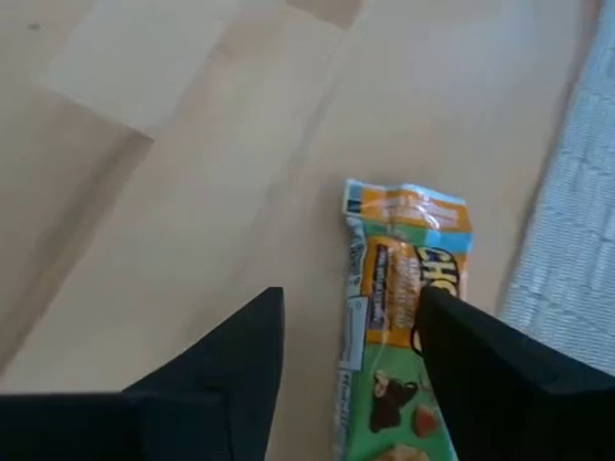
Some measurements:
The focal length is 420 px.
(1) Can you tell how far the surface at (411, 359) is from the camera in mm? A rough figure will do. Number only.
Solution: 110
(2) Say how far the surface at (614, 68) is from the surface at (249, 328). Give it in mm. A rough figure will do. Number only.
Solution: 174
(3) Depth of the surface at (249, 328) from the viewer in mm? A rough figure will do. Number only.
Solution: 81
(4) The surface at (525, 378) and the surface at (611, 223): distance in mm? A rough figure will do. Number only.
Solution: 110
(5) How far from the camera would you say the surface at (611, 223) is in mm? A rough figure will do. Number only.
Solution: 140
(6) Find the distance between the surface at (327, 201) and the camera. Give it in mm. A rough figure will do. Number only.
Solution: 131
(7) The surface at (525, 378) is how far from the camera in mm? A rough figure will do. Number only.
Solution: 60
